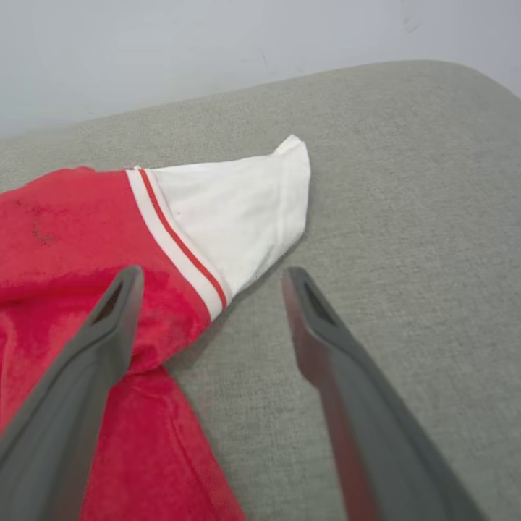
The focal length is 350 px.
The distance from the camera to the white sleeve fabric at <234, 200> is 21 centimetres.
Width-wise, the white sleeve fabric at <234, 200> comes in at 8 centimetres.
